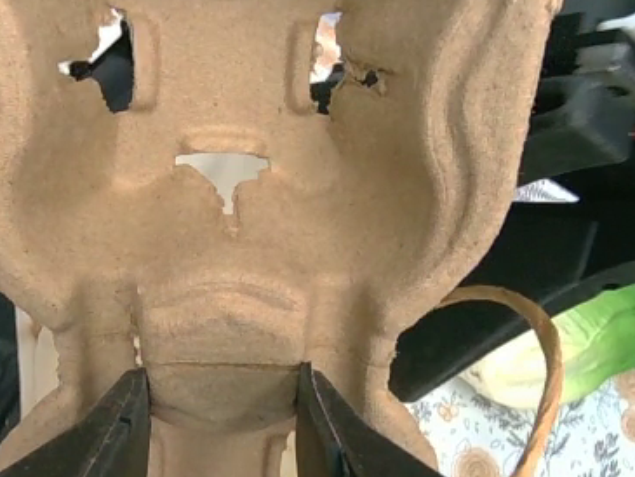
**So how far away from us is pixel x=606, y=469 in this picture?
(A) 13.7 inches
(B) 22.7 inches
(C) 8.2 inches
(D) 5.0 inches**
B

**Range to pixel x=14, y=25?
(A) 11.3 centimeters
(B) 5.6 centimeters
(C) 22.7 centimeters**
A

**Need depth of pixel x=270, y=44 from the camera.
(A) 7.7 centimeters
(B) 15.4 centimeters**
B

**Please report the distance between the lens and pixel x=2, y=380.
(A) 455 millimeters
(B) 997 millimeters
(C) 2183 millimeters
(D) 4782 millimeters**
A

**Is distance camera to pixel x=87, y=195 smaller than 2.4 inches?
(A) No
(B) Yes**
A

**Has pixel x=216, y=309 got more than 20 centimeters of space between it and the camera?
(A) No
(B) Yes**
A

